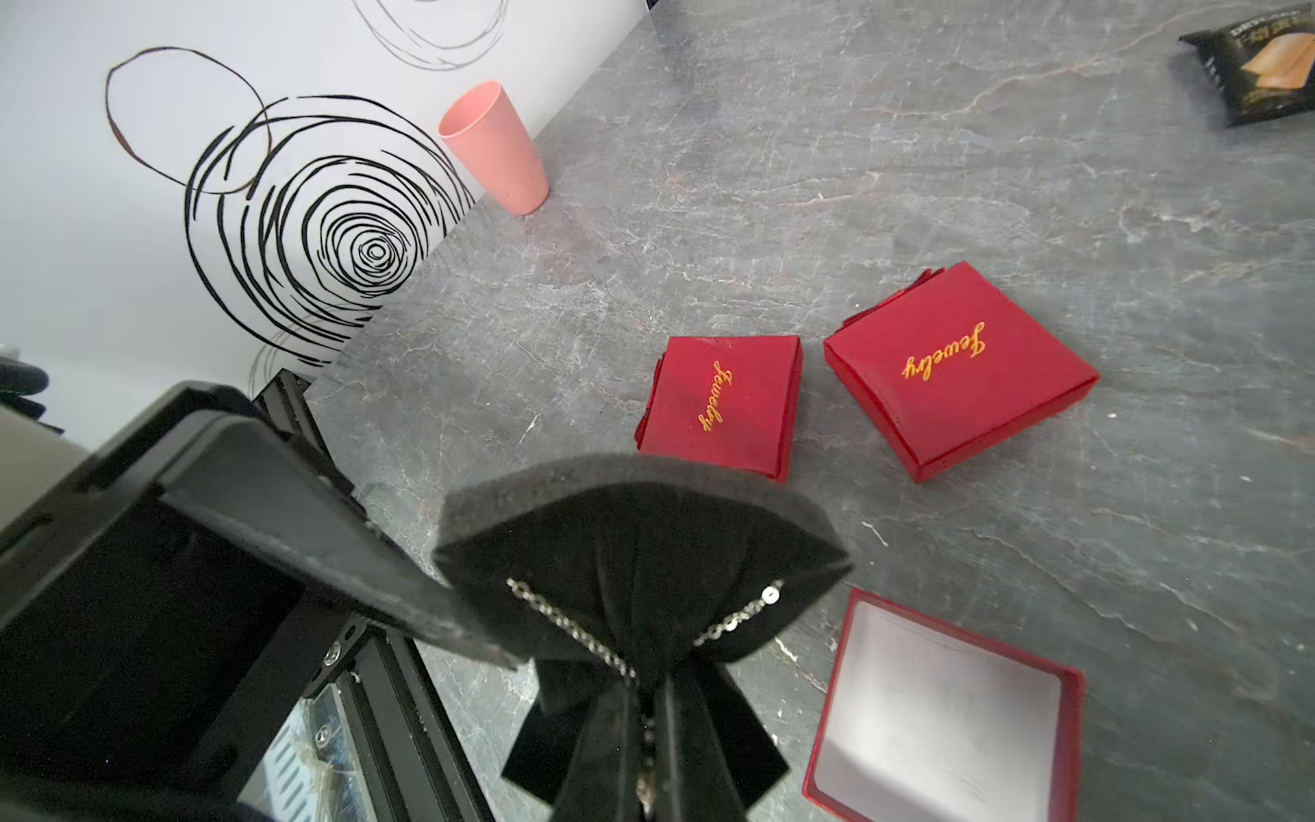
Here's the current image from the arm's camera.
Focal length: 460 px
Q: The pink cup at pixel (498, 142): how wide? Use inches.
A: ~3 in.
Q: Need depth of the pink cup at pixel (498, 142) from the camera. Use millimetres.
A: ~449 mm.
